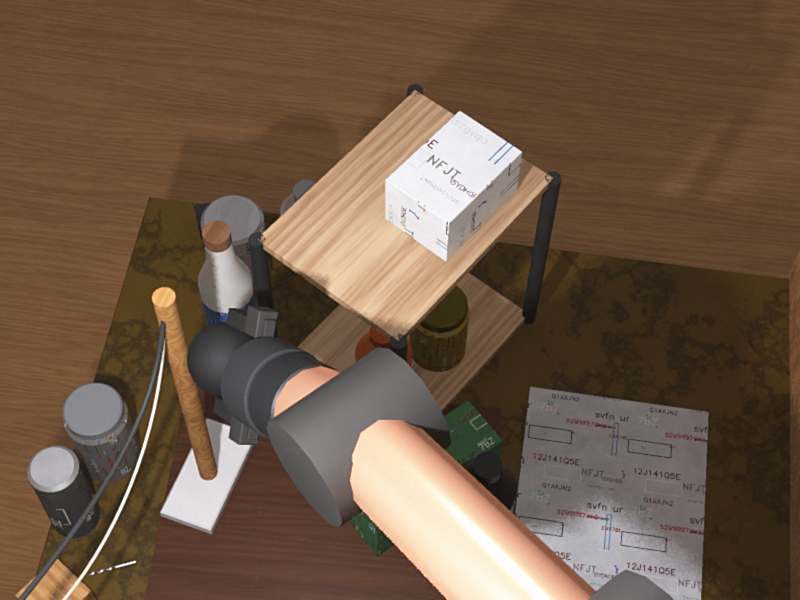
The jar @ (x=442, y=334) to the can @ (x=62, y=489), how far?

About 0.45 m apart.

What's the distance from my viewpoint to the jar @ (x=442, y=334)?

Its depth is about 1.54 m.

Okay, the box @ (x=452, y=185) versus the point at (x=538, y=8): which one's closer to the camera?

The box @ (x=452, y=185) is closest.

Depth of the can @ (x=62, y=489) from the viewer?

The can @ (x=62, y=489) sits about 1.41 m away.

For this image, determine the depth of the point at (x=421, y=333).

1.55 m from the camera.

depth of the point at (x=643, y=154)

2.67 m or so.

